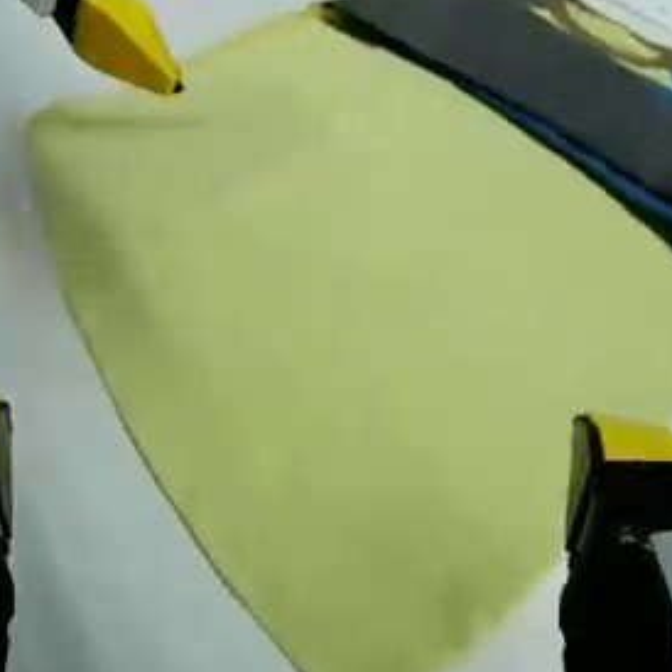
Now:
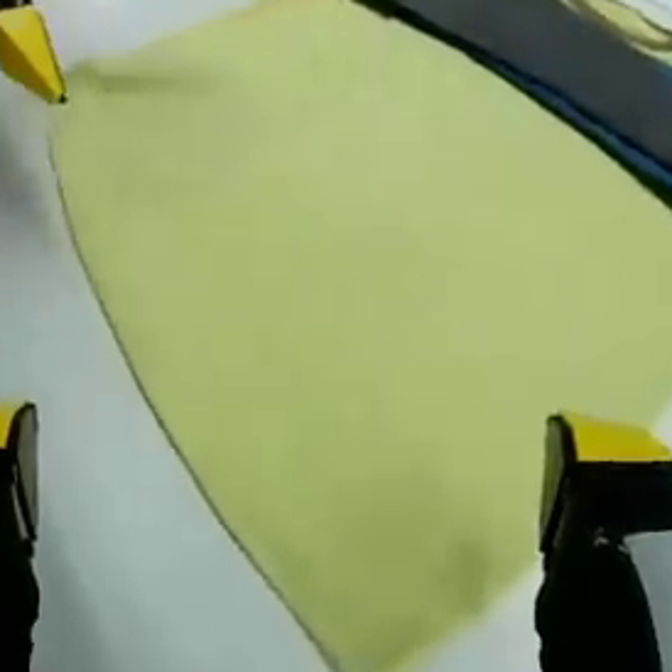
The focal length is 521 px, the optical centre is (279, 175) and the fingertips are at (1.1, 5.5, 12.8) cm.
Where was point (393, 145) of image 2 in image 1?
[377, 182]
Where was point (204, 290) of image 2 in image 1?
[188, 327]
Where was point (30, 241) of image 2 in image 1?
[19, 277]
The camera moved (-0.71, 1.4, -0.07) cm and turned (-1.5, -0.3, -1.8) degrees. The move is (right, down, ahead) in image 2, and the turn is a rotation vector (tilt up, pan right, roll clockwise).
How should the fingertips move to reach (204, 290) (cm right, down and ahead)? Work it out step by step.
Match in image 1: (188, 327)
Lens distortion: too large to triangulate
Depth ≈ 20.2 cm
Right of the camera ≈ -3.0 cm
Down from the camera ≈ 4.6 cm
From the fingertips = (right, down, depth) − fingertips = (-3.0, 4.6, 20.2) − (1.1, 5.5, 12.8) = (-4.1, -0.9, 7.4) cm
Between the fingers? no
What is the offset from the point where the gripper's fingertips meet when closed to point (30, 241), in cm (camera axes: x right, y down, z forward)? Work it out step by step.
Match in image 1: (19, 277)
Lens distortion: too large to triangulate
Depth ≈ 23.1 cm
Right of the camera ≈ -12.1 cm
Down from the camera ≈ 3.2 cm
From the fingertips = (right, down, depth) − fingertips = (-12.1, 3.2, 23.1) − (1.1, 5.5, 12.8) = (-13.2, -2.3, 10.3) cm
Between the fingers? no
